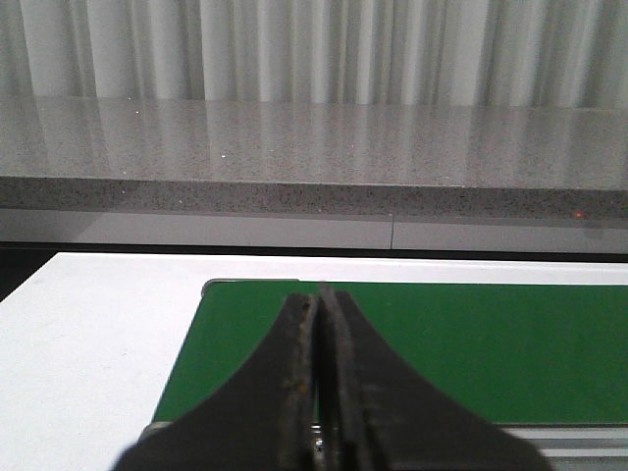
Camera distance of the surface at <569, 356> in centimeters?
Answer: 31.6cm.
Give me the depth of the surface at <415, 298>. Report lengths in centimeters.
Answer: 38.0cm.
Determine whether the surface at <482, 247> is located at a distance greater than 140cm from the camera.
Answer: No.
